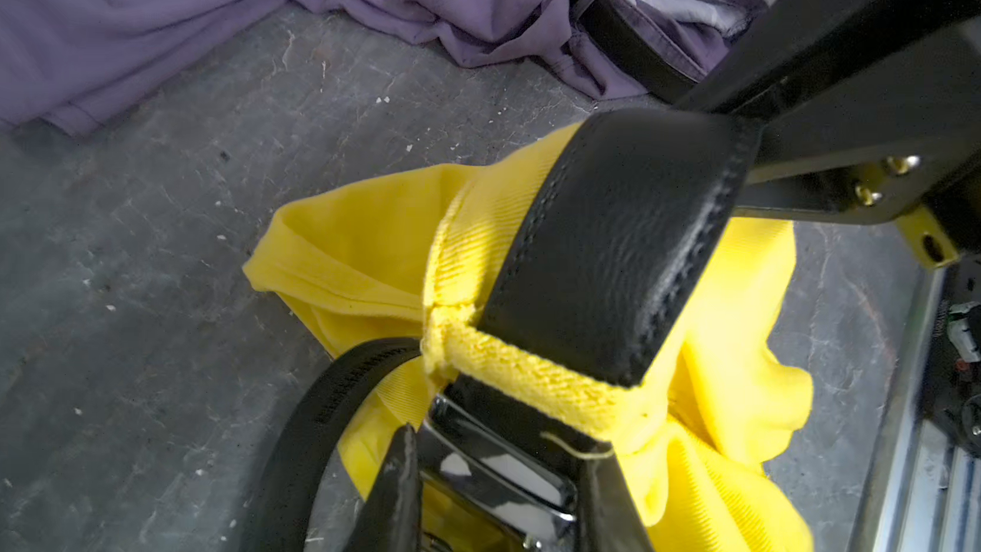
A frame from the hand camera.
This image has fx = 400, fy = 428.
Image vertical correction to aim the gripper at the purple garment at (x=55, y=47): up
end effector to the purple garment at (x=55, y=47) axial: 24.2 cm
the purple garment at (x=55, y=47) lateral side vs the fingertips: left
